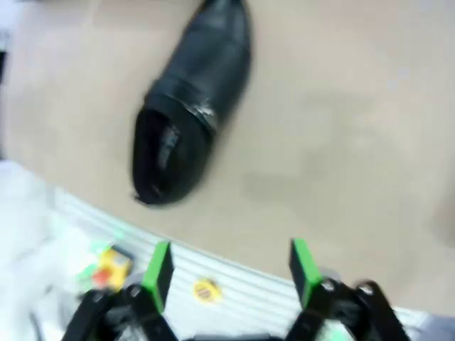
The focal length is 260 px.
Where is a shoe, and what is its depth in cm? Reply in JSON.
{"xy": [191, 106], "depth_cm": 24.1}
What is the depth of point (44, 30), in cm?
36.3
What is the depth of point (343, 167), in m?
0.293
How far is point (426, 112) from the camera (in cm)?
24.5
